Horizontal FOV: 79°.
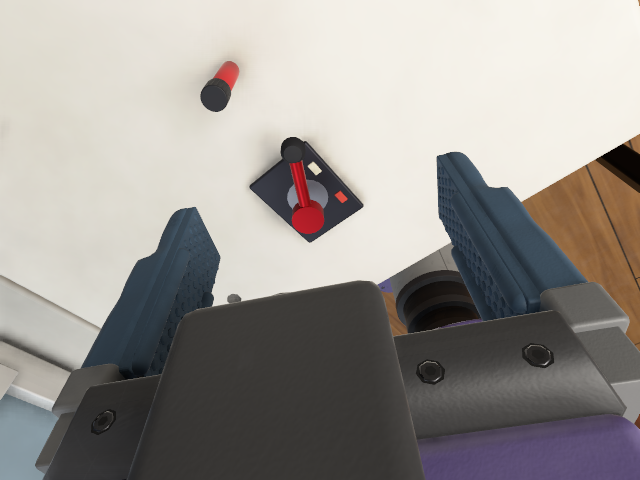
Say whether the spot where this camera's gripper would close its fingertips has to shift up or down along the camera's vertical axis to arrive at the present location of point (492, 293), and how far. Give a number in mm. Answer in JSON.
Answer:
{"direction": "down", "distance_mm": 27}

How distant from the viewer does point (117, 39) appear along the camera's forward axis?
12.71 inches

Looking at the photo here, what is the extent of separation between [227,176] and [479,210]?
329 mm

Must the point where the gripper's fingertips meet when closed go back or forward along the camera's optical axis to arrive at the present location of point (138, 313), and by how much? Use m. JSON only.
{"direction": "back", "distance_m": 0.049}

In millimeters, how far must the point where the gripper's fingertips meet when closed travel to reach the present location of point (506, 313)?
81

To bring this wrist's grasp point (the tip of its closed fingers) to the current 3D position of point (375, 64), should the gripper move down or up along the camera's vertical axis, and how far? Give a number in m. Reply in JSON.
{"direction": "up", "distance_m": 0.143}

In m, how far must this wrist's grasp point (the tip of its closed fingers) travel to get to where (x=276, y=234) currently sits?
0.298

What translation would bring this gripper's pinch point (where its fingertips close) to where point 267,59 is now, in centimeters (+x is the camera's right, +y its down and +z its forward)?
(-4.6, -14.5, 17.8)

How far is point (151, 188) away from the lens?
0.410 metres

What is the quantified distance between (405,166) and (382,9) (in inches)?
5.79

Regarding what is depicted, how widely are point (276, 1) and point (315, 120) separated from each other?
0.336 ft

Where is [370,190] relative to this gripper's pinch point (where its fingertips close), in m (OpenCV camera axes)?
(0.055, -0.042, 0.262)

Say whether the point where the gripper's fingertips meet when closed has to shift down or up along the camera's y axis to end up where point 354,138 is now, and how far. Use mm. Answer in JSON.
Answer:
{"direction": "up", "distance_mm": 89}

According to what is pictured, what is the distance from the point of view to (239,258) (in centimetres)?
47.2

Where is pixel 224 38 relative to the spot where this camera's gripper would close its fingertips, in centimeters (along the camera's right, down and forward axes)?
(-8.0, -15.8, 16.7)

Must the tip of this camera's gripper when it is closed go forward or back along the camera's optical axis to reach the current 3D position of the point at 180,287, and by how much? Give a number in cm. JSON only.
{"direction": "back", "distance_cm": 3.0}

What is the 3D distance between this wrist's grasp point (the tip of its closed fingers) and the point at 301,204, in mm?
214

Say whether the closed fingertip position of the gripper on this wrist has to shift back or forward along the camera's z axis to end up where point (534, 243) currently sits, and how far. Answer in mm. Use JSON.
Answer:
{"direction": "back", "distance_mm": 61}

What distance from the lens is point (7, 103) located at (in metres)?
0.352

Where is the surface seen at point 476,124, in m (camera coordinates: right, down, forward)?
(0.153, -0.113, 0.378)
